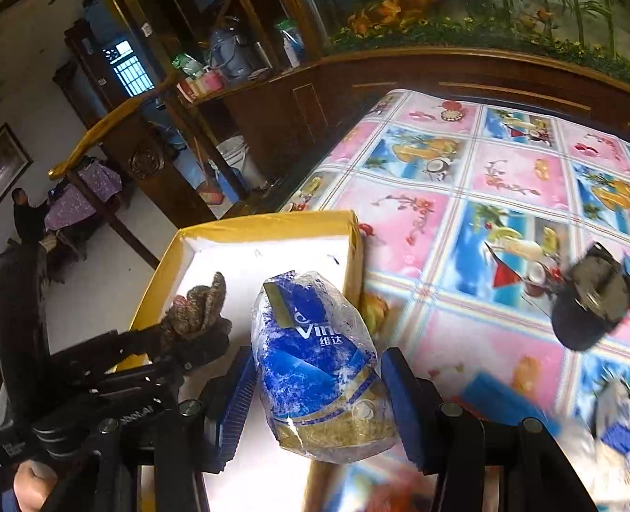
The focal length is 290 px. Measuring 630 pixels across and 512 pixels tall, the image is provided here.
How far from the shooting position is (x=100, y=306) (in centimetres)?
184.9

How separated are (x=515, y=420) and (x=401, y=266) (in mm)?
177

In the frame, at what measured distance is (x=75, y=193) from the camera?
2.41m

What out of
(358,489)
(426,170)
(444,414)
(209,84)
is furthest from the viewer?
(209,84)

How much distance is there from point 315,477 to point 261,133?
168.8cm

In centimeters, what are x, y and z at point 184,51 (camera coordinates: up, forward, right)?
(144.2, 148.8, -90.2)

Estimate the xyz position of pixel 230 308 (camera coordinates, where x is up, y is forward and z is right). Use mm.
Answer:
(-55, 294, -90)

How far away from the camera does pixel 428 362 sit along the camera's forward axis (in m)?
0.20

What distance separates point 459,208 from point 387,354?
0.25 m

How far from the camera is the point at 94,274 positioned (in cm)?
224.0

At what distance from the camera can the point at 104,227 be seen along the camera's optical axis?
2892mm

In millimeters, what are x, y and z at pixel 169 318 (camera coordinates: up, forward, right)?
(-41, 178, -100)

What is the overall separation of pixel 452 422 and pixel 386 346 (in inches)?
6.54

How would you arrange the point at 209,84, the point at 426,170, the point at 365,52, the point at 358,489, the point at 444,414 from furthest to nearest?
the point at 209,84, the point at 365,52, the point at 426,170, the point at 358,489, the point at 444,414

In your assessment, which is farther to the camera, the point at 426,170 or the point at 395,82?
the point at 395,82

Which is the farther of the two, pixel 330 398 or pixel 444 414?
pixel 330 398

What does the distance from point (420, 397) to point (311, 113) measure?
1541 mm

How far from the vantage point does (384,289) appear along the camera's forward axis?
26.2 centimetres

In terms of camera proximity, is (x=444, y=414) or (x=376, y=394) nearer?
(x=444, y=414)

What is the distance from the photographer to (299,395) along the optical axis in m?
0.10

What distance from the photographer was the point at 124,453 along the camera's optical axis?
0.181 ft

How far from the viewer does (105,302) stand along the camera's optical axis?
1.85 metres

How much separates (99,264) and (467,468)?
3163mm
